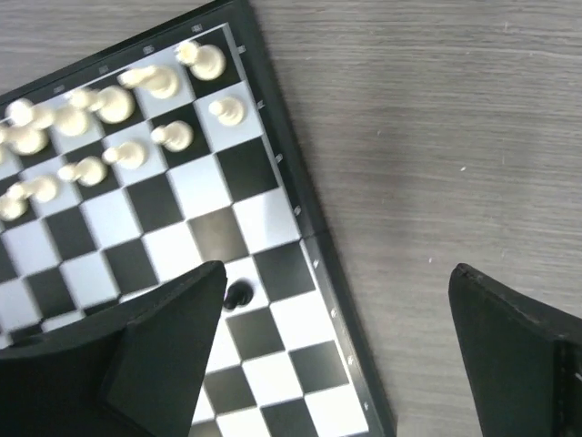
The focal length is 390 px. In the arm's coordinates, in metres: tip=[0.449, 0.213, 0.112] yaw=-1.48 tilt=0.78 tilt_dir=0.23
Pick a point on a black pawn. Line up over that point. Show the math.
Black pawn: pixel (237, 298)
Going straight down, the gripper lands at: (356, 236)
Error right in the picture ≈ -0.070 m
Error up in the picture ≈ -0.036 m
Picture right, in the arm's axes = (cos(yaw), sin(yaw)) = (cos(-1.48), sin(-1.48)) = (0.091, -0.996)
Picture up, in the arm's axes = (-sin(yaw), cos(yaw)) = (0.996, 0.091)
Move = error right × picture right + error up × picture up = -0.070 × (0.091, -0.996) + (-0.036) × (0.996, 0.091) = (-0.042, 0.066) m
New position = tip + move = (0.449, 0.213) + (-0.042, 0.066) = (0.407, 0.279) m
Length of the move = √((-0.042)² + 0.066²) = 0.078 m
Lined up before moving (within 0.02 m)? 0.078 ≥ 0.02, so no
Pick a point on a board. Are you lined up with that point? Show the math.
Board: pixel (216, 202)
Going straight down, the gripper lands at: (356, 236)
Error right in the picture ≈ -0.081 m
Error up in the picture ≈ 0.021 m
Picture right, in the arm's axes = (cos(yaw), sin(yaw)) = (cos(-1.48), sin(-1.48)) = (0.091, -0.996)
Picture up, in the arm's axes = (-sin(yaw), cos(yaw)) = (0.996, 0.091)
Move = error right × picture right + error up × picture up = -0.081 × (0.091, -0.996) + 0.021 × (0.996, 0.091) = (0.014, 0.083) m
New position = tip + move = (0.449, 0.213) + (0.014, 0.083) = (0.463, 0.296) m
Length of the move = √(0.014² + 0.083²) = 0.084 m
Lined up (within 0.02 m)? 0.084 ≥ 0.02, so no
